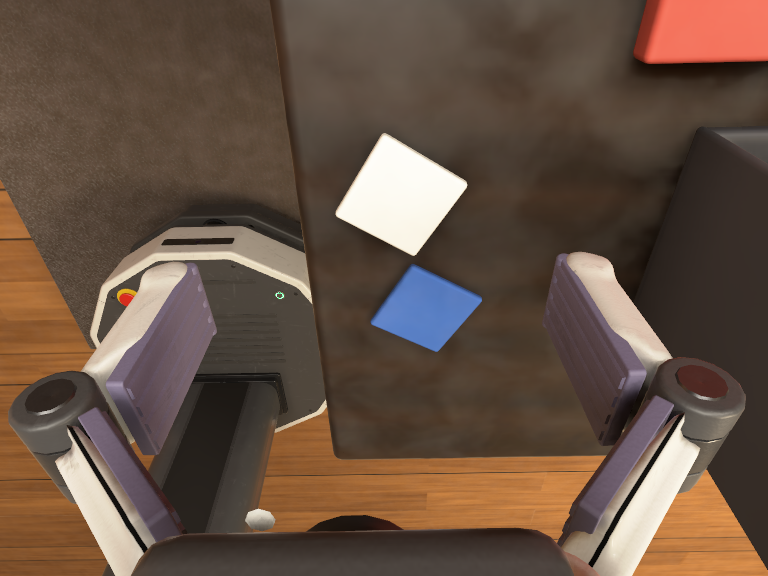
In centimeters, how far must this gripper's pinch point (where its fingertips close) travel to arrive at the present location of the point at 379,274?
14.1

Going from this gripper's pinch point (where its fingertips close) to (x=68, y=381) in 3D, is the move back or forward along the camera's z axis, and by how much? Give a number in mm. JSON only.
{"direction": "back", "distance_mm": 43}

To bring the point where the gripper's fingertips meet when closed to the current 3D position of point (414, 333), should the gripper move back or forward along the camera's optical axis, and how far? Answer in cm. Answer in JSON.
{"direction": "forward", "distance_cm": 16.1}

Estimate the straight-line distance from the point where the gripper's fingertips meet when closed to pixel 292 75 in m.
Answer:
0.129

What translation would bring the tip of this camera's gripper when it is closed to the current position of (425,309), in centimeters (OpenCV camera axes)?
(2.7, 1.2, 15.0)

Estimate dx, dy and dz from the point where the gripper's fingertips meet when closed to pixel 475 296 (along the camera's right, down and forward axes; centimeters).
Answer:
(5.6, 0.4, 14.5)

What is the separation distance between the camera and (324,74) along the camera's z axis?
213 mm

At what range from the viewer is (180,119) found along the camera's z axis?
3.287ft

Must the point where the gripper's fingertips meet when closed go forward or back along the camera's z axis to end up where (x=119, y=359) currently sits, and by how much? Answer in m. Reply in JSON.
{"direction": "back", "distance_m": 0.035}

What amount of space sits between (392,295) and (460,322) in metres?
0.047

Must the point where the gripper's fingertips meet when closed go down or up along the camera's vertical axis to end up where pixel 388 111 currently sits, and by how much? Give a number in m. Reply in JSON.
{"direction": "up", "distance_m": 0.083}

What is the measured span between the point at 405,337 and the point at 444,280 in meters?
0.048

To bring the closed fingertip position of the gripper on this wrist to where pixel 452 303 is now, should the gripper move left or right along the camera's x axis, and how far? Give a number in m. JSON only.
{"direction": "right", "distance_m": 0.042}

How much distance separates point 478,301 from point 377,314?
0.199ft

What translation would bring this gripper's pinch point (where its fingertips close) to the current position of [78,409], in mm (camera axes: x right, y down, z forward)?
(-55, 21, -48)

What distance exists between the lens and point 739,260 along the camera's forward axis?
200 mm

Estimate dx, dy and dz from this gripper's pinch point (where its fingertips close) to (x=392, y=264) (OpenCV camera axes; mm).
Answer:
(7, -14, 137)

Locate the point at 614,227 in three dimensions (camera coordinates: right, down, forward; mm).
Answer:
(125, -33, 259)

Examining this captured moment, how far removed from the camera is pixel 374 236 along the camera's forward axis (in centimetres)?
26.2

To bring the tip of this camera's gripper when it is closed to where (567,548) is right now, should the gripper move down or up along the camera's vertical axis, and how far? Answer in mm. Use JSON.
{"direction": "down", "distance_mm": 39}
